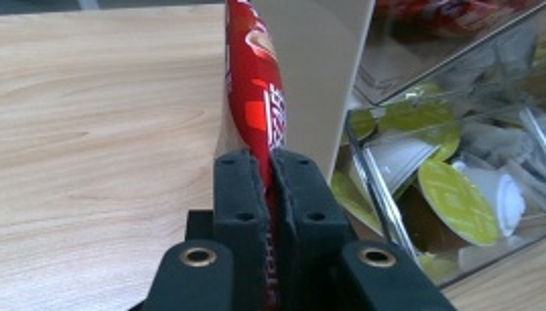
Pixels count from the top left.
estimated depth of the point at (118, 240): 26.6cm
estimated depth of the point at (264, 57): 13.2cm
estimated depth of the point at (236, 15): 15.7cm
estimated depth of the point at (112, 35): 41.0cm
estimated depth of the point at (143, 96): 36.4cm
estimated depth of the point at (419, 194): 23.5cm
